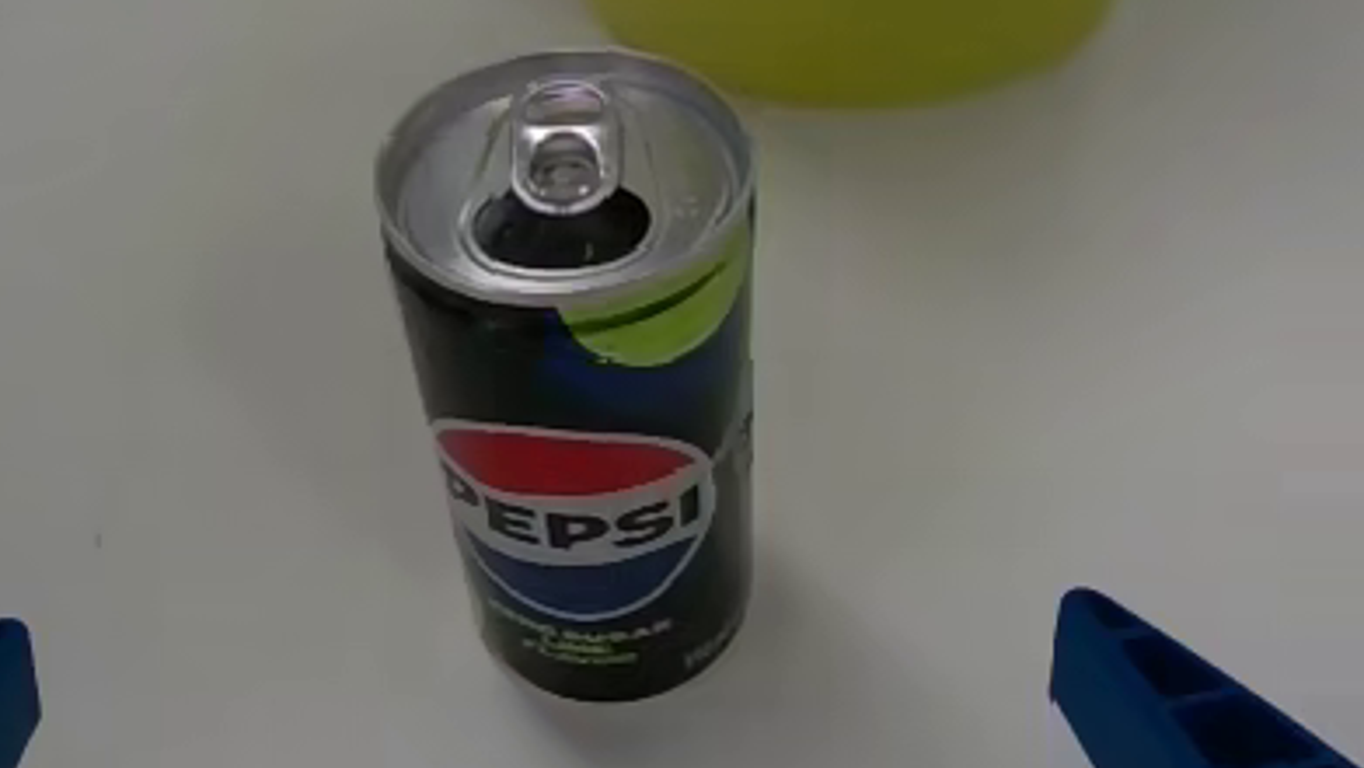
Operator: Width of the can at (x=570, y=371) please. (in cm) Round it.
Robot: Just about 5 cm.
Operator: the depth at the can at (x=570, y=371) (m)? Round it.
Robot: Its depth is about 0.18 m.
